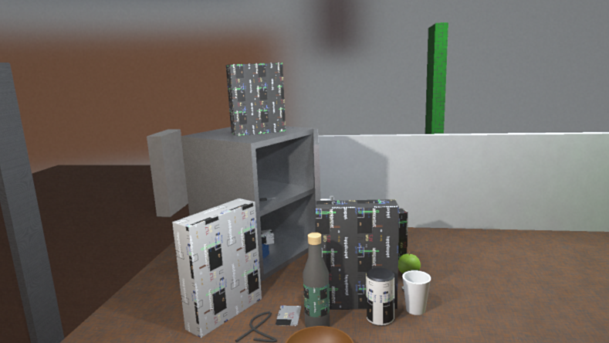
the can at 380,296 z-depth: 1.00 m.
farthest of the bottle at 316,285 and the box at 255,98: The box.
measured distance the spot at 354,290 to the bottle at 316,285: 0.15 m.
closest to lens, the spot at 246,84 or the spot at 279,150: The spot at 246,84.
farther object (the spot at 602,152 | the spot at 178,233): The spot at 602,152.
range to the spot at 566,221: 1.52 m.
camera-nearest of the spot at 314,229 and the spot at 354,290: The spot at 354,290.
